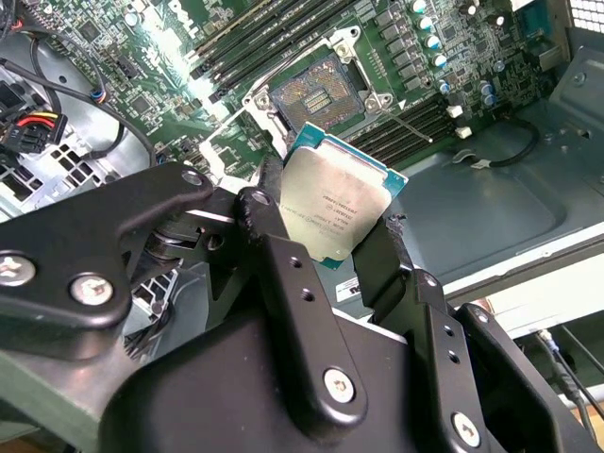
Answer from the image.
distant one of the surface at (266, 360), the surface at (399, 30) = surface at (399, 30)
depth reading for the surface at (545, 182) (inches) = 9.1
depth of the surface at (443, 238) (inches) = 9.7
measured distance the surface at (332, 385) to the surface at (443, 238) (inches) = 8.2
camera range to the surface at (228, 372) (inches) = 2.4
